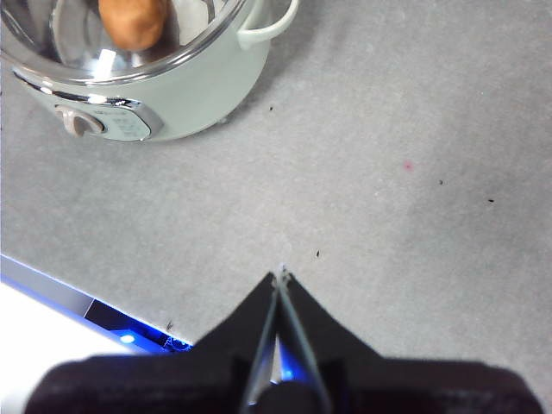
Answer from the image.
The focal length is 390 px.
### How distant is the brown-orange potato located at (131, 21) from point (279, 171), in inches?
As the crow flies, point (279, 171) to the brown-orange potato located at (131, 21) is 7.6 inches.

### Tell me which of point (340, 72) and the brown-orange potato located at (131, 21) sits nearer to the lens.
Looking at point (340, 72) and the brown-orange potato located at (131, 21), the camera sits closer to the brown-orange potato located at (131, 21).

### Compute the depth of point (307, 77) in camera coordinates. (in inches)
Looking through the camera, point (307, 77) is about 17.1 inches away.

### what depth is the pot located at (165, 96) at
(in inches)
In this image, the depth of the pot located at (165, 96) is roughly 12.5 inches.

